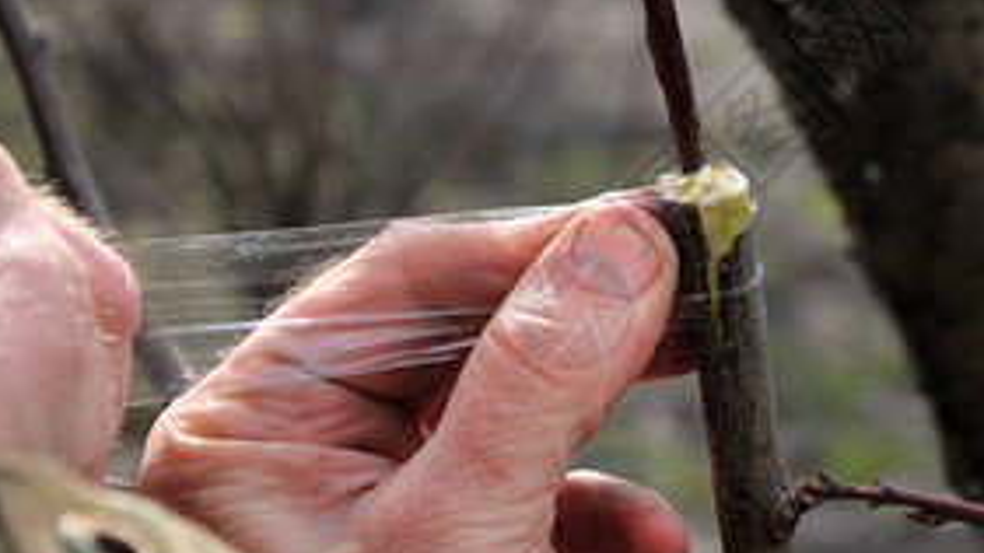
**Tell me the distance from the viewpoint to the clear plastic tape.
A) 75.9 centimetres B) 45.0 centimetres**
B)

